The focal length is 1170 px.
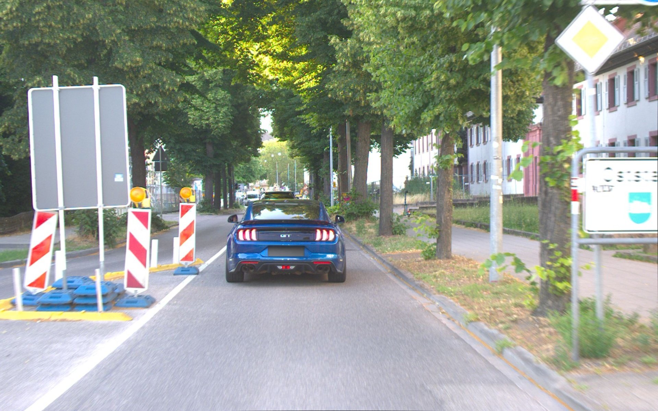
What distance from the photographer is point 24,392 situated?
351 inches

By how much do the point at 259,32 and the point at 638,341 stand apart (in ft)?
134

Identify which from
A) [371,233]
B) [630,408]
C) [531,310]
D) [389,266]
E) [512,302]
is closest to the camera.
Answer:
[630,408]

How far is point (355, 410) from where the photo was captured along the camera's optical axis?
8236 millimetres

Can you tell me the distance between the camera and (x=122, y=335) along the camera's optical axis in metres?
12.3

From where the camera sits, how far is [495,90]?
20210mm

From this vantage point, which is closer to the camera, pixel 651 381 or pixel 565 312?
pixel 651 381

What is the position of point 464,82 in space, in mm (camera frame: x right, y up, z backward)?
(2338, 2010, -19928)

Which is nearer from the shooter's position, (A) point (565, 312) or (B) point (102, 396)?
(B) point (102, 396)

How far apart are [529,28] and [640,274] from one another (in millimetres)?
7228

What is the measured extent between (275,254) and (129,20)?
55.3ft

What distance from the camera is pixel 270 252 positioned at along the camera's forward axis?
17547 mm

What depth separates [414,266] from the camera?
2111 cm

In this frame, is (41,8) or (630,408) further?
(41,8)

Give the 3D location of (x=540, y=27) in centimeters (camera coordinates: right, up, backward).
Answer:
(203, 165, -1116)

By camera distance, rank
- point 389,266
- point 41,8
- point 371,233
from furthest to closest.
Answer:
point 371,233 > point 41,8 > point 389,266

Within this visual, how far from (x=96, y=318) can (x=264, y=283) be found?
17.4 ft

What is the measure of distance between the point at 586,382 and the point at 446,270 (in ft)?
35.3

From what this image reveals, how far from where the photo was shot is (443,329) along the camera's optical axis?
12.7 m

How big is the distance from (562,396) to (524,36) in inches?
134

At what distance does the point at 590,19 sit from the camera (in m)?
9.58

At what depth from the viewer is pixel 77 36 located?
3051 centimetres

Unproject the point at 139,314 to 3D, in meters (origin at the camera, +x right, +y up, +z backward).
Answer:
(-2.26, -1.36, -14.18)
